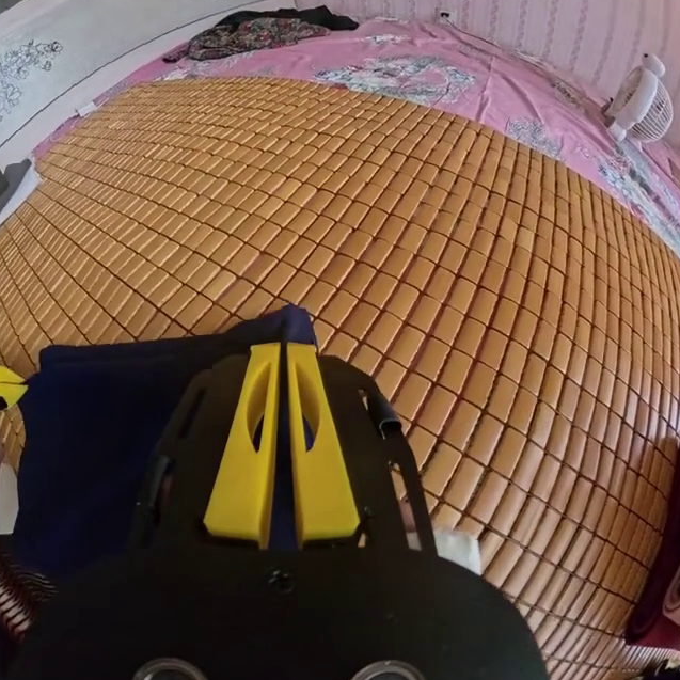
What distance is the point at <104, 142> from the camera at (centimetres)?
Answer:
roughly 44.1 centimetres
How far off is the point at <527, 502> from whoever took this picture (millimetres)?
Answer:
roughly 200 millimetres
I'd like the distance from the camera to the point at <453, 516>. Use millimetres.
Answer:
roughly 196 millimetres
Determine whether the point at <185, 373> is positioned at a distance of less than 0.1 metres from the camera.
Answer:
no
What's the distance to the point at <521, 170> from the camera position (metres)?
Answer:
roughly 0.365 metres
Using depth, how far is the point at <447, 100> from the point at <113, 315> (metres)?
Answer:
roughly 0.660 metres
